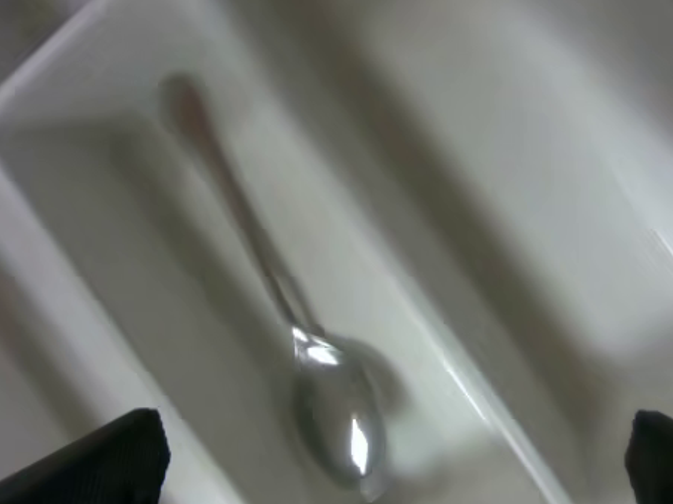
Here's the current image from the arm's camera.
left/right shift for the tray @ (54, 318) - Left 16.6 centimetres
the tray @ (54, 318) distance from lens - 23.5 centimetres
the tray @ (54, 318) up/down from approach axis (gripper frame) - Down 5.4 centimetres
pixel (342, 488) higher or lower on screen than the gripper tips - Lower
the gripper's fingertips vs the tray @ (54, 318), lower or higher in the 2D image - Lower
